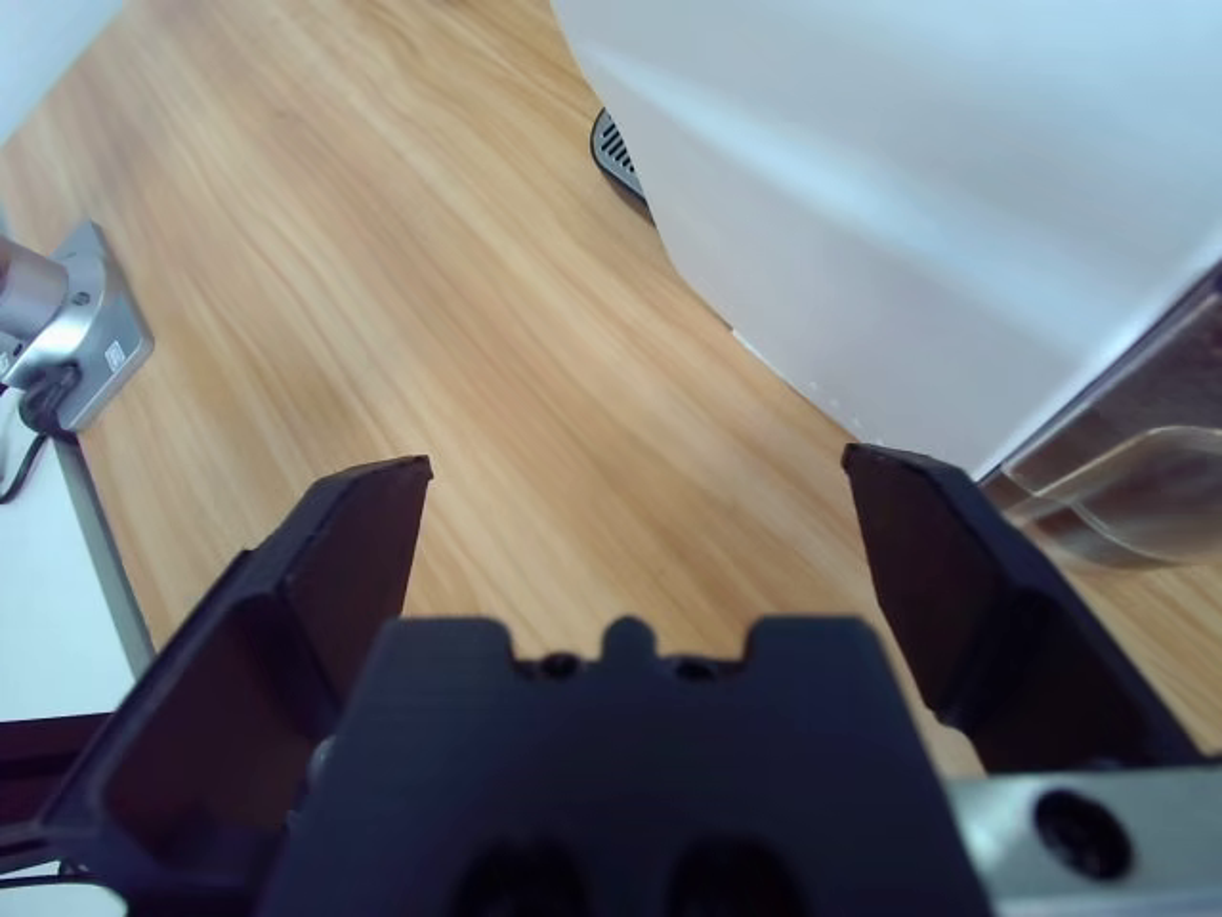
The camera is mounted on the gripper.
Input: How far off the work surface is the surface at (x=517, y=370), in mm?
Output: around 0 mm
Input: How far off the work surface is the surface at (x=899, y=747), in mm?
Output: around 206 mm
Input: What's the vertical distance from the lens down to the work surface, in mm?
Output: around 260 mm
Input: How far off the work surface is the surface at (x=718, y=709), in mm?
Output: around 208 mm
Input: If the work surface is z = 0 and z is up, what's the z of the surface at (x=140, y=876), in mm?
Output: around 218 mm
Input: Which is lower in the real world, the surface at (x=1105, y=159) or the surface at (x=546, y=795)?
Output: the surface at (x=1105, y=159)
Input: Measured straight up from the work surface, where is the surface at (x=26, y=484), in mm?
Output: around 0 mm
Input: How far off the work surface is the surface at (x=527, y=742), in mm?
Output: around 214 mm
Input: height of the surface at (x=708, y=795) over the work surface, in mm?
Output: around 213 mm
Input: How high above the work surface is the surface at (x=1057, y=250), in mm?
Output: around 159 mm
